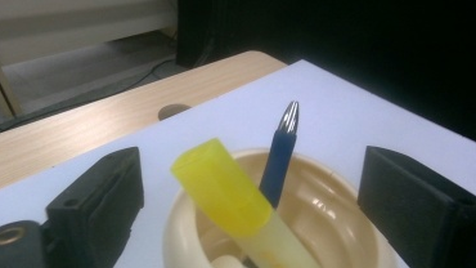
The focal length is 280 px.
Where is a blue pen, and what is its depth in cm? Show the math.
Position in the image: (278, 164)
Edge pixels: (270, 150), (291, 156)
Apparent size = √((291 - 270)² + (156 - 150)²) = 22 px
Real size ≈ 1.1 cm
Distance = focal length · real size / apparent size = 280 · 1.1 / 22 = 14.0 cm
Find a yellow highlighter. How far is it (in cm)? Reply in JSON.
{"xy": [224, 193], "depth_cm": 10.8}
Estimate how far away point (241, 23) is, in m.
1.217
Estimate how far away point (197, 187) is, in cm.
10.8
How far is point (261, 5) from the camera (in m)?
1.055
